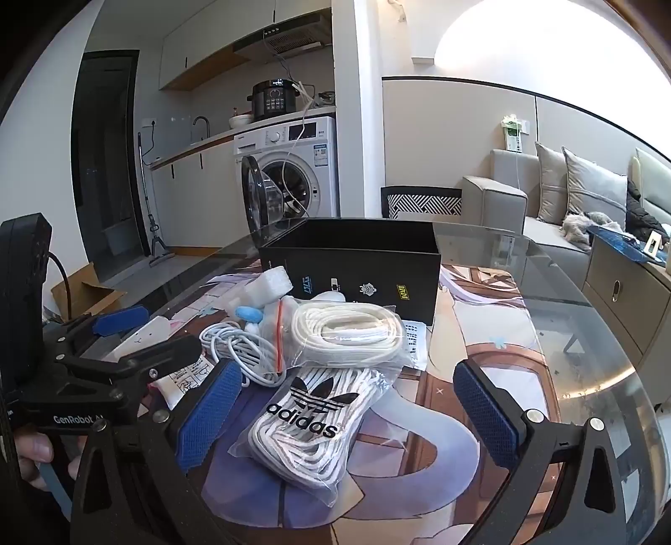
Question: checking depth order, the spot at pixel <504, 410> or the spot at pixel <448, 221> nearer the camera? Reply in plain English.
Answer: Of the spot at pixel <504, 410> and the spot at pixel <448, 221>, the lower depth value goes to the spot at pixel <504, 410>.

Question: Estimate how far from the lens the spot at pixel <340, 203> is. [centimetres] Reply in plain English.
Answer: The spot at pixel <340, 203> sits 124.2cm from the camera.

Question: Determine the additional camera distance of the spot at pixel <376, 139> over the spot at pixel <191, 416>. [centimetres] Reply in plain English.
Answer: The additional distance from the camera to the spot at pixel <376, 139>, beyond the spot at pixel <191, 416>, is 122.9cm.

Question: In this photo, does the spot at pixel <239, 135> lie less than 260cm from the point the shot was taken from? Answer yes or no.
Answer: Yes

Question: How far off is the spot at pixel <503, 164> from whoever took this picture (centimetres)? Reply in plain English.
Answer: The spot at pixel <503, 164> lies at roughly 118.0cm from the camera.

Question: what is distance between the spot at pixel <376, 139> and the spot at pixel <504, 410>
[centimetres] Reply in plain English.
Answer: The estimated distance from the spot at pixel <504, 410> to the spot at pixel <376, 139> is 152.8cm.

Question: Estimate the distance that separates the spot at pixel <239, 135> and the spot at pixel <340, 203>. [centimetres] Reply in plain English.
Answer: Measured point to point, the spot at pixel <239, 135> and the spot at pixel <340, 203> are 73.6cm apart.

